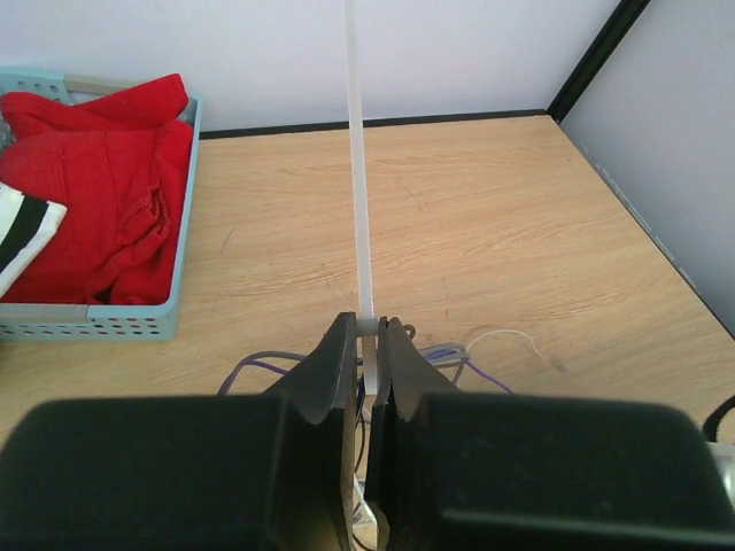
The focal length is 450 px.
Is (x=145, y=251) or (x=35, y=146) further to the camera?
(x=35, y=146)

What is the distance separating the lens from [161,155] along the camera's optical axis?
0.46 meters

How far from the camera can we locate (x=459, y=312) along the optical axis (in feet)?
1.79

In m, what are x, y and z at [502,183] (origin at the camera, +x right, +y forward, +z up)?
(0.209, 0.698, 0.146)

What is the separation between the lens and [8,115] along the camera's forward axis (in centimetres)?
46.5

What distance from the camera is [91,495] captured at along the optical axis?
1.19 inches

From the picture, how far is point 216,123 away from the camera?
0.63 metres

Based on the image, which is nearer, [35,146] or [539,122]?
[35,146]

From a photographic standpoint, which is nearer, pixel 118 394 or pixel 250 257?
pixel 118 394

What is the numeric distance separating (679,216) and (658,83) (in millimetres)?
220

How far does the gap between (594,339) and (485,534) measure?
613 mm

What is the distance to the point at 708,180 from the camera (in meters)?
0.69

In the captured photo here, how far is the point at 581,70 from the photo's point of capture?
2.688 feet

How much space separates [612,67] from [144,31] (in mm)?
749

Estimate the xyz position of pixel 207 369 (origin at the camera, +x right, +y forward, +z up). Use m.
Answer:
(-0.156, 0.436, -0.090)

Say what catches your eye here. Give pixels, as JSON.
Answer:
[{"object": "zip tie", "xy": [360, 172]}]

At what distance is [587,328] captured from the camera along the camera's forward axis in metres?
0.58

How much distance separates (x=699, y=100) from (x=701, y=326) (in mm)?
342
